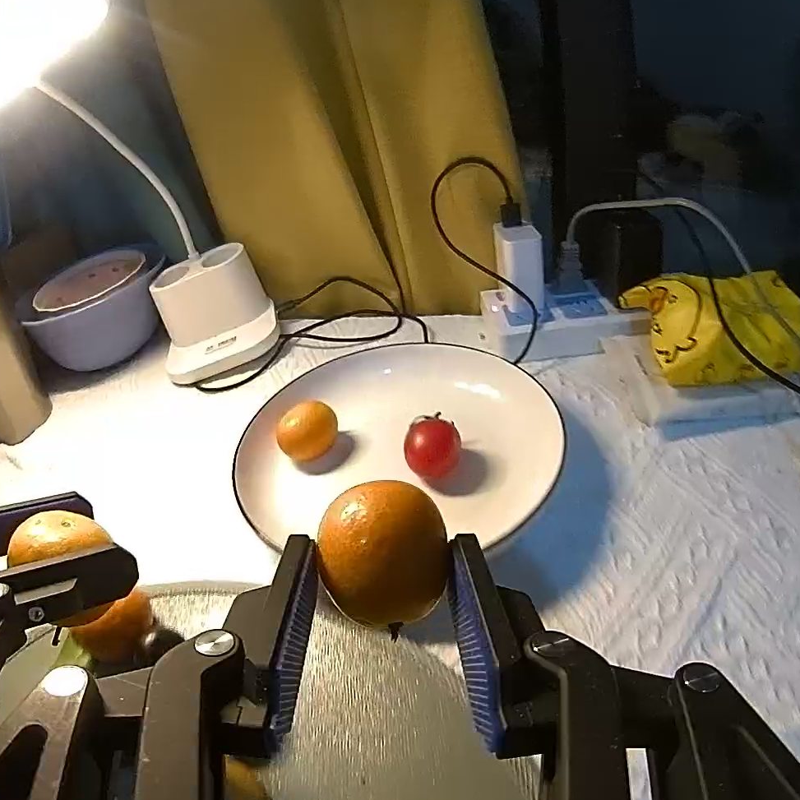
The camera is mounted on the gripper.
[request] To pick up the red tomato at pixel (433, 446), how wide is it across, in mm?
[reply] About 32 millimeters.
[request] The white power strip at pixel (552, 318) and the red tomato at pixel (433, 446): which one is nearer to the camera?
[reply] The red tomato is closest.
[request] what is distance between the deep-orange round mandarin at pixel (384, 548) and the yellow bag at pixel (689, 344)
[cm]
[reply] Close to 24.4 centimeters.
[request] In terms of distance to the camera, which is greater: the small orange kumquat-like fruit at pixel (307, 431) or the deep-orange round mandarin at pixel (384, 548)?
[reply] The small orange kumquat-like fruit, it's more distant.
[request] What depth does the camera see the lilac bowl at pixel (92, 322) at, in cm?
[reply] Around 37.6 centimeters.
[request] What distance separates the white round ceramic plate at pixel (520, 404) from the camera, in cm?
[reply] That's 28.5 centimeters.
